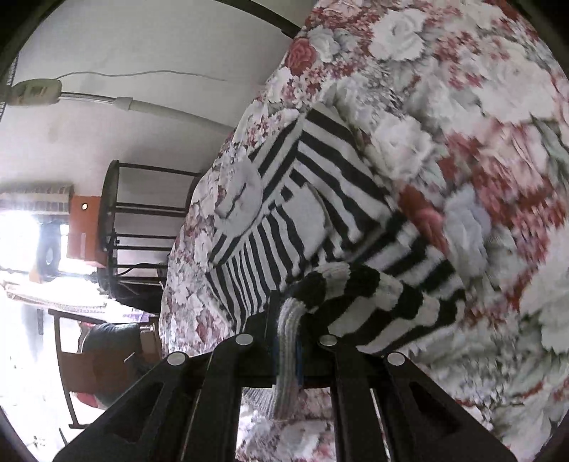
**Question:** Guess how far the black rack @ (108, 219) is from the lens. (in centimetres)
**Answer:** I'd estimate 62.4 centimetres.

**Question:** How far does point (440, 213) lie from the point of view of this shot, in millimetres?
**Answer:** It's 143 millimetres away.

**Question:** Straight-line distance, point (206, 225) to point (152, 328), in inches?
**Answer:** About 31.2 inches.

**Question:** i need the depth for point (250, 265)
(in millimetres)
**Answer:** I'd estimate 365 millimetres.

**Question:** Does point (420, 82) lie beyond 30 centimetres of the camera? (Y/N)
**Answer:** N.

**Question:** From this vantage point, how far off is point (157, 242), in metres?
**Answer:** Depth: 1.169 metres.

